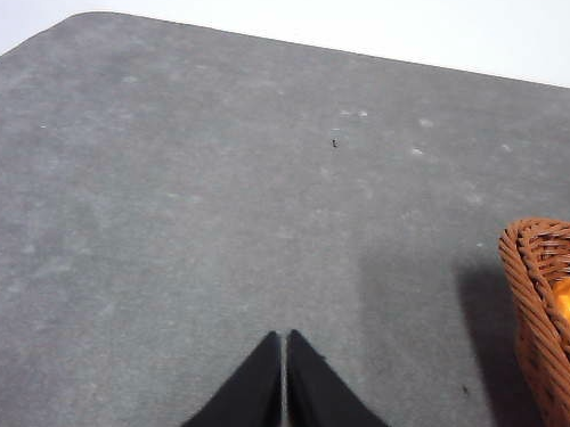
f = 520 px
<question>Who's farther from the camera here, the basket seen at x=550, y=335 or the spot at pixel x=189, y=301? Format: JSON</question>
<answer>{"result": "spot at pixel x=189, y=301"}</answer>
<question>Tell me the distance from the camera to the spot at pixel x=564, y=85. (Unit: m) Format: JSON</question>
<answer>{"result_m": 0.719}</answer>
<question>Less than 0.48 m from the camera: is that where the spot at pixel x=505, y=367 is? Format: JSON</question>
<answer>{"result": true}</answer>
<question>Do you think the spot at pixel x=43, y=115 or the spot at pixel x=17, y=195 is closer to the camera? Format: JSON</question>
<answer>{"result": "spot at pixel x=17, y=195"}</answer>
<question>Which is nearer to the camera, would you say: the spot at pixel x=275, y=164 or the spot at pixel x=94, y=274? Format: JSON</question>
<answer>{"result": "spot at pixel x=94, y=274"}</answer>
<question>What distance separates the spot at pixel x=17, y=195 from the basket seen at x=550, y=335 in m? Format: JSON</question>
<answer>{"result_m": 0.326}</answer>
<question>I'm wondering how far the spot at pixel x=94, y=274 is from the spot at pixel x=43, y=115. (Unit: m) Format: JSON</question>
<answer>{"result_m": 0.214}</answer>
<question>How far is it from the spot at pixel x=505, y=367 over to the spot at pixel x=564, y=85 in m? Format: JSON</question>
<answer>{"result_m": 0.574}</answer>
